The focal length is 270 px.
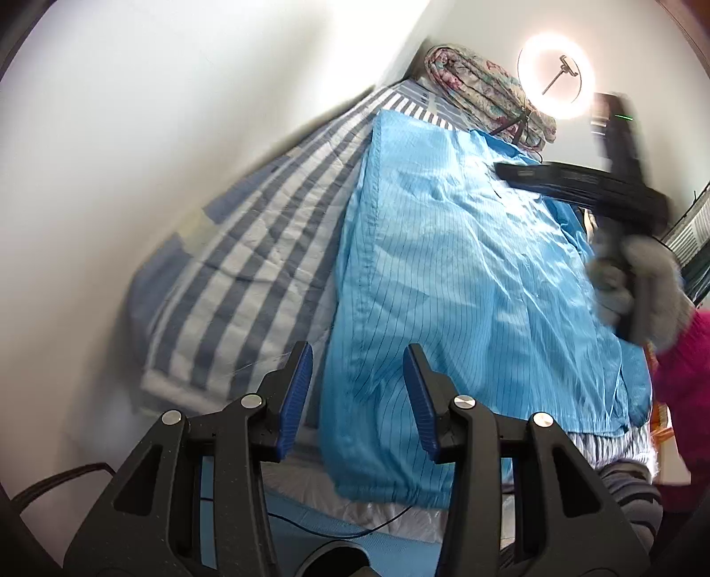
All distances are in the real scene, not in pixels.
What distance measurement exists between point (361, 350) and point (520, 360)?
14.8 cm

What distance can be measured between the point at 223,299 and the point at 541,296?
33.4 cm

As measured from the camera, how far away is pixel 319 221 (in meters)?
0.206

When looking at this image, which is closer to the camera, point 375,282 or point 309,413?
point 309,413

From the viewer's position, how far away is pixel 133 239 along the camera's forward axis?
4.60 inches

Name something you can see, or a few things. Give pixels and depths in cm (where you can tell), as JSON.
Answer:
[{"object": "lit ring light", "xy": [557, 75]}, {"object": "large light-blue pinstriped garment", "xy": [444, 266], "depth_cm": 21.9}, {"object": "black cable", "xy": [317, 533]}, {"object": "rolled floral quilt", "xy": [483, 93], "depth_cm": 93.5}]

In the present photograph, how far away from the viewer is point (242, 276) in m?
0.152

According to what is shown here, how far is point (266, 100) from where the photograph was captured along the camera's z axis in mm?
182

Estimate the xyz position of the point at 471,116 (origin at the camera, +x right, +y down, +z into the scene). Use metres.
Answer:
(0.540, -0.770, 1.025)

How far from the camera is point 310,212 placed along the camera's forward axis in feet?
0.680

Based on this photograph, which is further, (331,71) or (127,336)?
(331,71)

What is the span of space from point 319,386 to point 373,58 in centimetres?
54.4

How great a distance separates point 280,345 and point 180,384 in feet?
0.193

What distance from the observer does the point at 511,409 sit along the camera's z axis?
169 mm

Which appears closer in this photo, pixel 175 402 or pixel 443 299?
pixel 175 402

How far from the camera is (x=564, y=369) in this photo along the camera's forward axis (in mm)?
226

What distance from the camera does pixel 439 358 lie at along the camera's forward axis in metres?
0.167

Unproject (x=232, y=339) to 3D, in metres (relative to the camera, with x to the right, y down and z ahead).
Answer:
(-0.064, 0.030, 0.131)
